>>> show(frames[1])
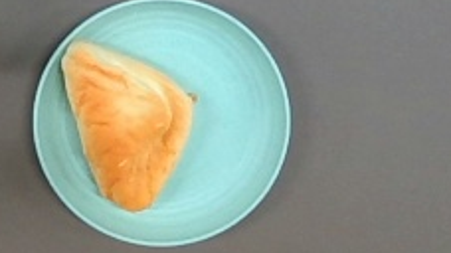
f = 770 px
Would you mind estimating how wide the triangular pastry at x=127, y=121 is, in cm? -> 9.6
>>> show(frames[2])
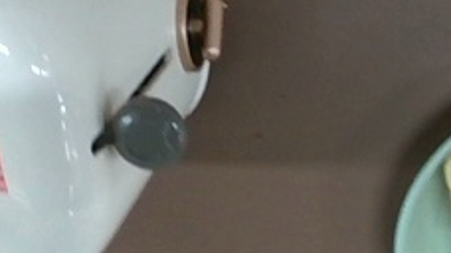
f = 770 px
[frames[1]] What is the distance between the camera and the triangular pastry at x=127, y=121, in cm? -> 56.8
